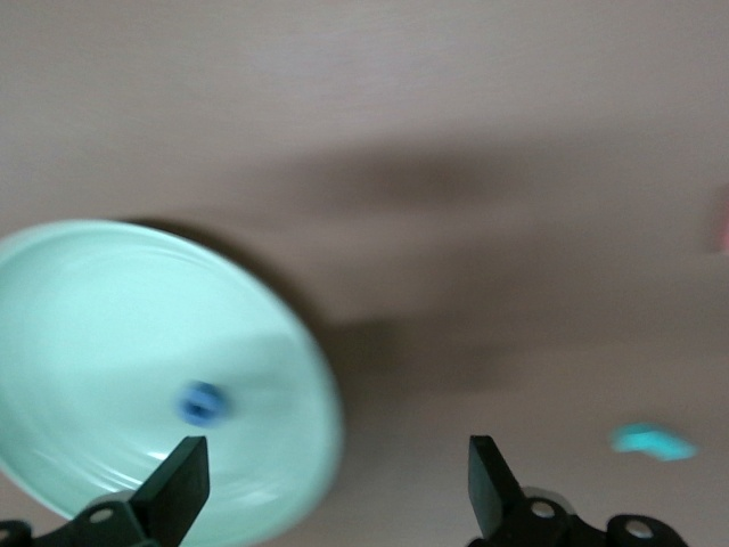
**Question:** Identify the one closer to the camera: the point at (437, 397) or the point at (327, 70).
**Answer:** The point at (327, 70).

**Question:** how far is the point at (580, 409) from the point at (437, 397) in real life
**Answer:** 0.077 meters.

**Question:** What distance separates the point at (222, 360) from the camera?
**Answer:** 0.234 meters.

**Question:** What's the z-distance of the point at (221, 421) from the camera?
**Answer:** 0.248 meters.

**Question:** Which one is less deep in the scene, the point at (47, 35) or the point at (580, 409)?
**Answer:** The point at (47, 35).

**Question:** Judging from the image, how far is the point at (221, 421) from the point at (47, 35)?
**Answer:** 0.202 meters.

